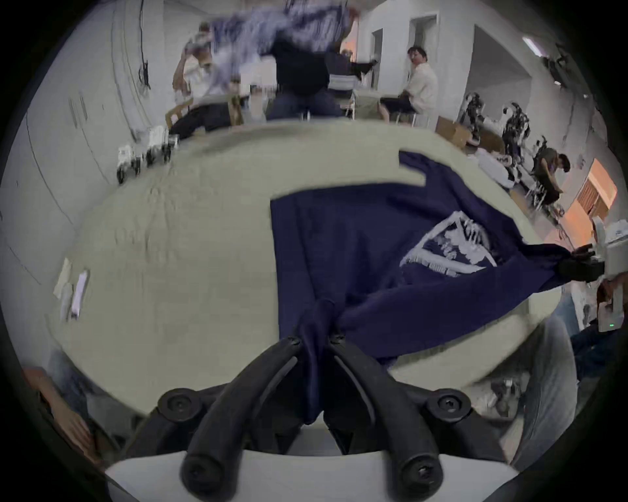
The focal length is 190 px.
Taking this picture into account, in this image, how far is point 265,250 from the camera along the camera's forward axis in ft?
1.042

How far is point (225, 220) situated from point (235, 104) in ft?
4.548

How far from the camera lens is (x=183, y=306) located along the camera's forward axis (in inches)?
9.82

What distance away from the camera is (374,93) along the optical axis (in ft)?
5.869

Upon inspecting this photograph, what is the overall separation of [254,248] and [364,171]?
14.50 inches

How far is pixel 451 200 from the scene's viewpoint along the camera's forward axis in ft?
1.279

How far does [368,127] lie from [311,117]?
340 millimetres

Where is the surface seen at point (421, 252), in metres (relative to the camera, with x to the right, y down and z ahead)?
(0.190, 0.002, 0.294)

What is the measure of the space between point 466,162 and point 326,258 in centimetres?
89.2

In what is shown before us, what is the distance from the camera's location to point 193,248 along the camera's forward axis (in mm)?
320

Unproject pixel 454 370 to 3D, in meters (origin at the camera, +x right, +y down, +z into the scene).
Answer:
(0.206, 0.174, 0.183)

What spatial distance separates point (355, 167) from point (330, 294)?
0.400m

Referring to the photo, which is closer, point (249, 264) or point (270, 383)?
point (270, 383)

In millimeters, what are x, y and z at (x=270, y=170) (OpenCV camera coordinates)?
(-124, -230, 484)

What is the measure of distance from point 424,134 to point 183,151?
50.86 inches

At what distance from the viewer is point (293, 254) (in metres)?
0.302

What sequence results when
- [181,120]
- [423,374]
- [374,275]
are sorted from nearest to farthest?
1. [423,374]
2. [374,275]
3. [181,120]

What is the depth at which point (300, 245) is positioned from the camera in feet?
1.023

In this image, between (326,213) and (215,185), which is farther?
(215,185)

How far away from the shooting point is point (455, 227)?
32.4 centimetres

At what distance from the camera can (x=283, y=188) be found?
42.7 centimetres

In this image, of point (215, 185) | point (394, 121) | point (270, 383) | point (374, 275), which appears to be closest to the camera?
point (270, 383)

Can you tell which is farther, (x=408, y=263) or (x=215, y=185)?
(x=215, y=185)
